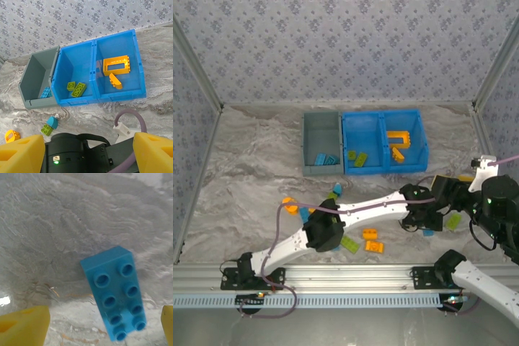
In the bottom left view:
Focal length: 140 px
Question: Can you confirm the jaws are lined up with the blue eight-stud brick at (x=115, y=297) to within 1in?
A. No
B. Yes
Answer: B

